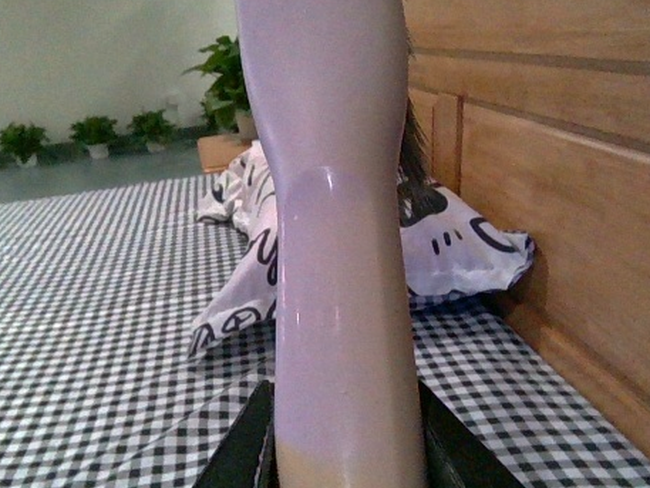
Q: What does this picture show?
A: It shows a glossy pale purple object held up close to the camera, in front of a checked bedspread, printed pillows, a wooden panel and some potted plants.
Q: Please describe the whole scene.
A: A smooth, pale purple object stands upright close to the camera, with dark gripper parts on either side of its lower end. Behind it is a surface covered in black and white checked fabric, with white pillows printed with black lettering and shapes. A wooden panel runs along the right, and several potted green plants are in the background on the left.
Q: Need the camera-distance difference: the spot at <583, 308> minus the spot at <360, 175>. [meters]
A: ~0.463 m.
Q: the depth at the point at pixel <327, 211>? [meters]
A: ~0.102 m.
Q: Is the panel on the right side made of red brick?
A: No, the panel on the right is brown wood.
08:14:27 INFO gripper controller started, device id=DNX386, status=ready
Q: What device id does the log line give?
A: DNX386
